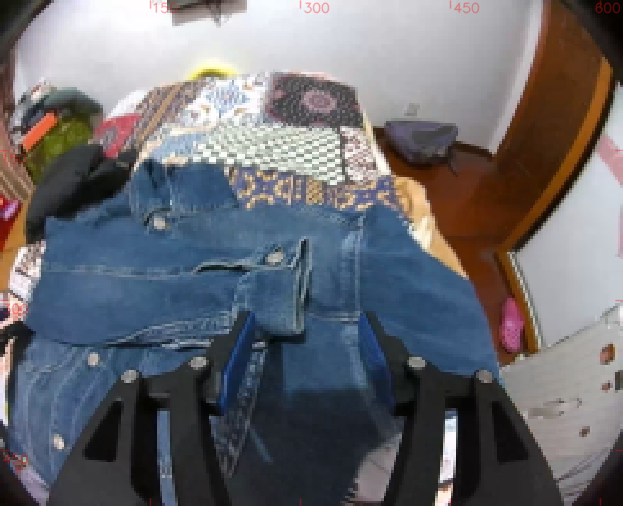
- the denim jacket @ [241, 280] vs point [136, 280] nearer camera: the denim jacket @ [241, 280]
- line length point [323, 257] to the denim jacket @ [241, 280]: 7 cm
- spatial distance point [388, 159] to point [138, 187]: 135 cm
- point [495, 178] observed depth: 136 cm
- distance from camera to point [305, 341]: 16 cm
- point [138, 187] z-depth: 28 cm
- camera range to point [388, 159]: 129 cm
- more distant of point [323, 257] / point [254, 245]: point [254, 245]
